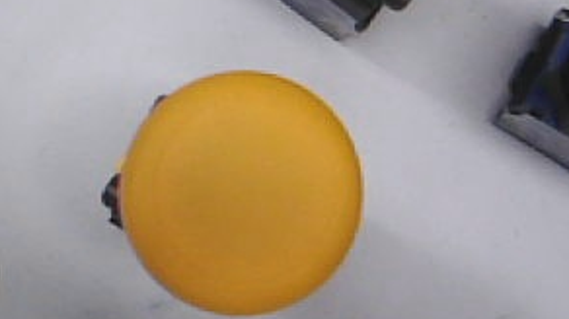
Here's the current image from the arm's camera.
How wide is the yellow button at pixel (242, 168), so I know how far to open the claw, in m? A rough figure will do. 0.04 m
